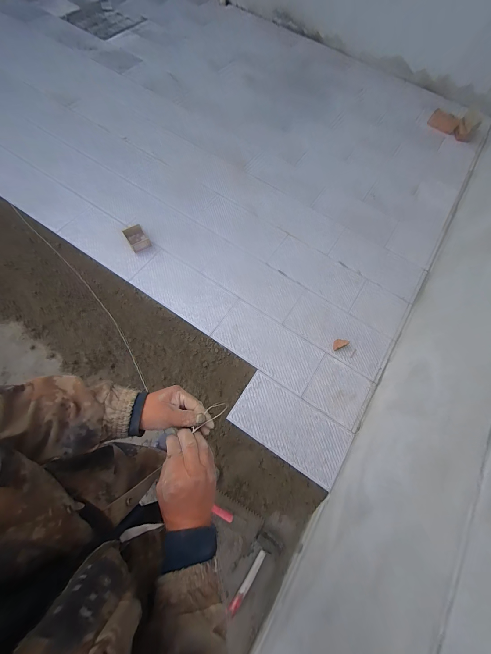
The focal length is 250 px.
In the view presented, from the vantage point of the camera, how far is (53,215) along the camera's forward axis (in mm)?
1785

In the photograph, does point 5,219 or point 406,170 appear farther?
point 406,170

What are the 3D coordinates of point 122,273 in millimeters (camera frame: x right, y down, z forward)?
(-792, -349, 1593)

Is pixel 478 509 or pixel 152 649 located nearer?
pixel 152 649

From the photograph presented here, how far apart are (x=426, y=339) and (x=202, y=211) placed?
5.476 ft

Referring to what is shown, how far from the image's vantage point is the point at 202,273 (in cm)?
161.5

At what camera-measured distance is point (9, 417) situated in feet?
1.11

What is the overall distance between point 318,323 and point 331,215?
2.990 ft

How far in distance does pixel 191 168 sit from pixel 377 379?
2120mm

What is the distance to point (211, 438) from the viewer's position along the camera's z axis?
1.33 meters

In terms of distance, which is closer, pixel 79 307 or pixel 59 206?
pixel 79 307

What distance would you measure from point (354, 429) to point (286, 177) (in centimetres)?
187.7

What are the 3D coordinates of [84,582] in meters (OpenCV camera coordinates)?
(-0.136, 0.217, 0.216)

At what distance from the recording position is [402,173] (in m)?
2.01

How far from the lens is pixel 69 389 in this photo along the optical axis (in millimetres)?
402

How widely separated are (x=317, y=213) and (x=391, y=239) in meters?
0.58

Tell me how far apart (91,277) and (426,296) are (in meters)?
2.11

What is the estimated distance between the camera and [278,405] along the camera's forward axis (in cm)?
135.2

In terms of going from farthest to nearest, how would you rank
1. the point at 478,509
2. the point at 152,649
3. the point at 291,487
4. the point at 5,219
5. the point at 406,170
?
1. the point at 406,170
2. the point at 5,219
3. the point at 291,487
4. the point at 478,509
5. the point at 152,649

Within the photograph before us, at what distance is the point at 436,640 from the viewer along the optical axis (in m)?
0.52

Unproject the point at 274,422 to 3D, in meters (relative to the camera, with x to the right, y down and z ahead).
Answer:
(0.152, 0.505, 1.321)

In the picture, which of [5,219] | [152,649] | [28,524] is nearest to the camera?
[28,524]

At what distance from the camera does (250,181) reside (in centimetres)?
196.9
